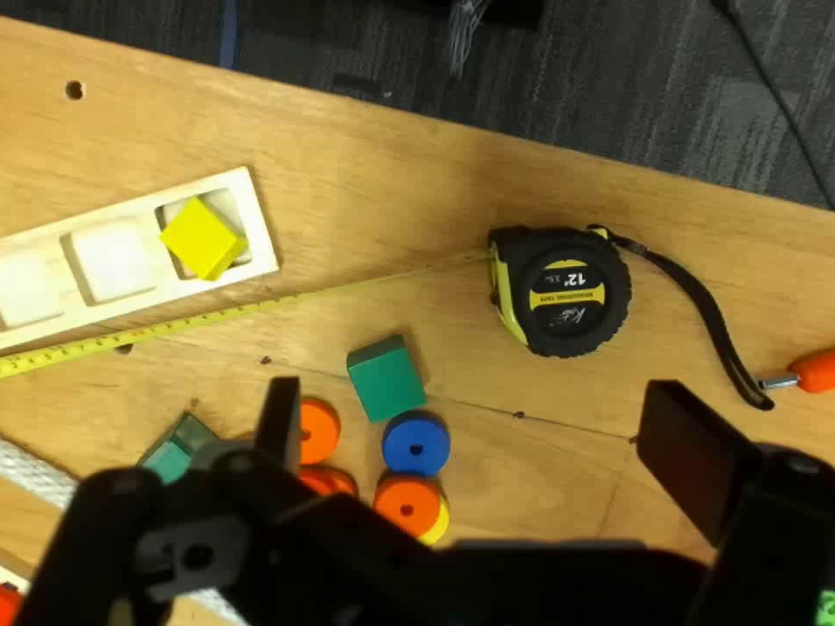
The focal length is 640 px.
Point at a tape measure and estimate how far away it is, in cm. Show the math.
Location: (562, 288)
Opposite edges: (492, 292), (631, 292)
Apparent span = 631 − 492 = 139 px
Physical span ≈ 6.3 cm
Distance = focal length × physical span / apparent span = 640 × 6.3 / 139 = 29.0 cm
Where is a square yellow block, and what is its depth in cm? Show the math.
Location: (202, 242)
Opposite edges: (175, 217), (229, 264)
Apparent span = √((229 − 175)² + (264 − 217)²) = 72 px
Physical span ≈ 3.4 cm
Distance = focal length × physical span / apparent span = 640 × 3.4 / 72 = 30.2 cm
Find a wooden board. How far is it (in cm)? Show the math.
Location: (86, 268)
Opposite edges: (47, 224), (77, 326)
Apparent span = √((77 − 47)² + (326 − 224)²) = 106 px
Physical span ≈ 5.3 cm
Distance = focal length × physical span / apparent span = 640 × 5.3 / 106 = 32.0 cm
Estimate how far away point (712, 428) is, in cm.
13.1
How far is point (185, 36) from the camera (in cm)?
112.3
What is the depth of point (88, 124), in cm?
31.5
